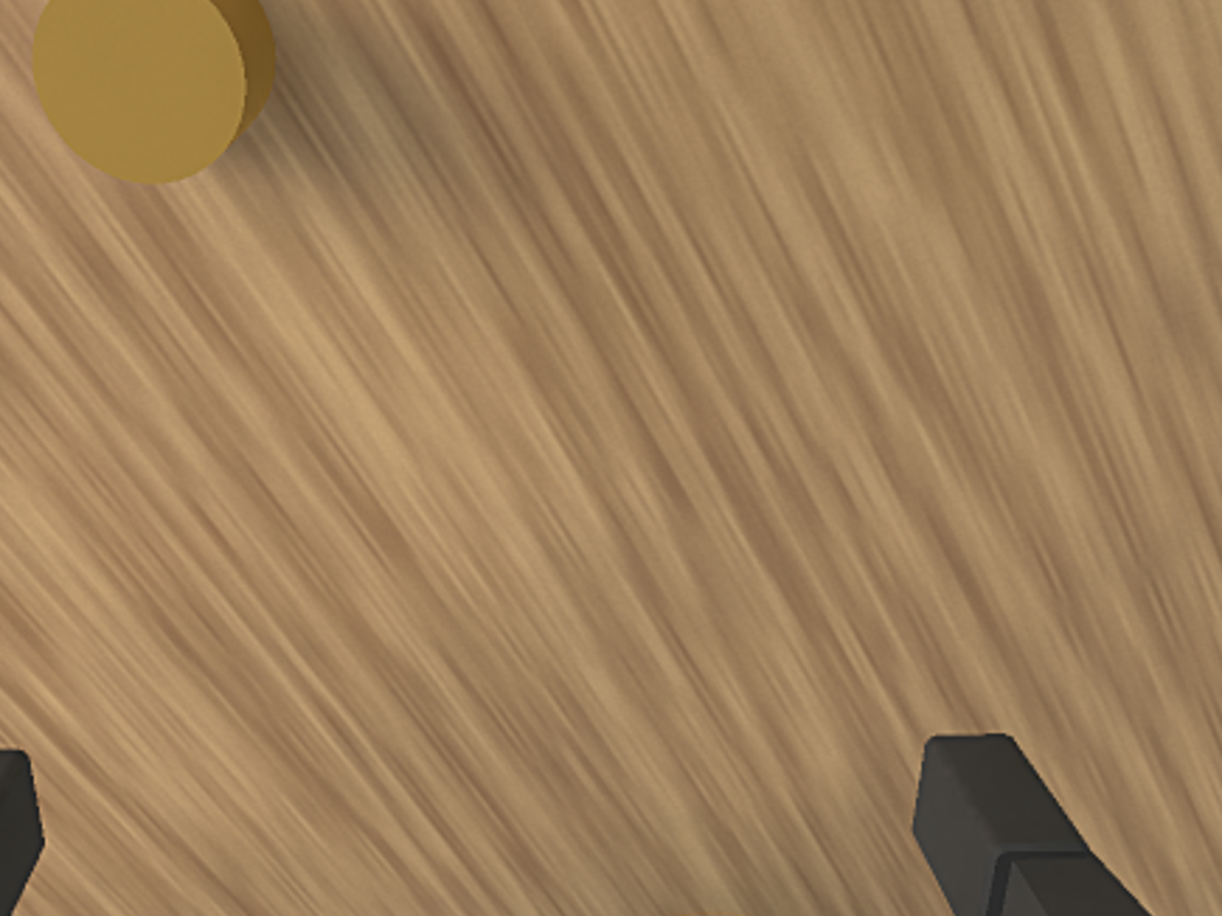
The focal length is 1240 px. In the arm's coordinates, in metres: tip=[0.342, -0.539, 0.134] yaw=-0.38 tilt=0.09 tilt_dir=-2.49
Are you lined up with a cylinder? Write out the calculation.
Cylinder: pixel (153, 63)
Going straight down, the gripper lands at: (503, 350)
Gap right in the image ~ -0.048 m
Gap up in the image ~ 0.051 m
Image right, in the arm's axes = (cos(yaw), sin(yaw)) = (cos(-0.38), sin(-0.38)) = (0.929, -0.371)
Image up, in the arm's axes = (-sin(yaw), cos(yaw)) = (0.371, 0.929)
Move = gap right * image right + gap up * image up = -0.048 * (0.929, -0.371) + 0.051 * (0.371, 0.929) = (-0.026, 0.065) m
Goal = tip + move = (0.342, -0.539) + (-0.026, 0.065) = (0.316, -0.474) m
Distance to move = sqrt((-0.026)**2 + 0.065**2) = 0.070 m
Lined up (within 0.02 m)? 0.070 >= 0.02, so no
